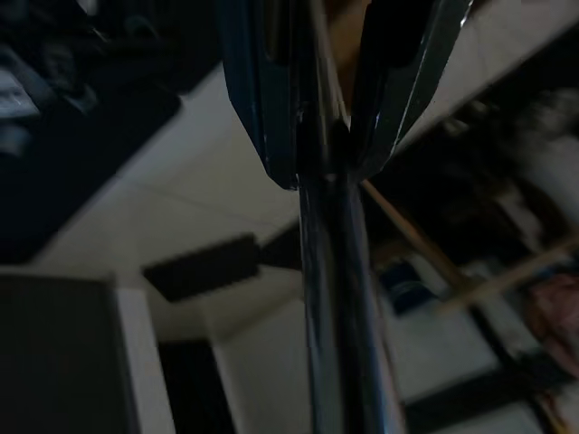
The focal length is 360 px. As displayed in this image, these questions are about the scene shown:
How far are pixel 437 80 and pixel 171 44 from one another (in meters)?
0.861

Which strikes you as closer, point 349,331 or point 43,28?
point 349,331

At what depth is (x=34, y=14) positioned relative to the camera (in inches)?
26.54

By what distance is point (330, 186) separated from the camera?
0.288 ft

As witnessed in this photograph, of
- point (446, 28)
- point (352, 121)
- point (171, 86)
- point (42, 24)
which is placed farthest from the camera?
point (171, 86)

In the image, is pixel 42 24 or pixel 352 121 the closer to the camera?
pixel 352 121

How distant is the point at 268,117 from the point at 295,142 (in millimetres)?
13

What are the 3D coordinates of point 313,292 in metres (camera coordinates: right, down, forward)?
(0.005, 0.016, 0.082)

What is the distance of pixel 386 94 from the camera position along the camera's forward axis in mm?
71

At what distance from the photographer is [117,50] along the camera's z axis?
764 mm

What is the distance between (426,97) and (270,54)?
0.114ft

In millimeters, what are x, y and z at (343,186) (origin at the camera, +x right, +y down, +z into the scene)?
(13, -8, 88)

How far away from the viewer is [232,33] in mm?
63

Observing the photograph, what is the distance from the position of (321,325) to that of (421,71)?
0.054 metres

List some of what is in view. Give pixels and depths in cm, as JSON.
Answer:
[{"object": "broom pole", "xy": [331, 271], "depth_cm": 8.0}]

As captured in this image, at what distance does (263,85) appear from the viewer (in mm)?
65

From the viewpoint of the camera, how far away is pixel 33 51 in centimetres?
72.3

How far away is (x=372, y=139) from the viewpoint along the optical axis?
3.32 inches
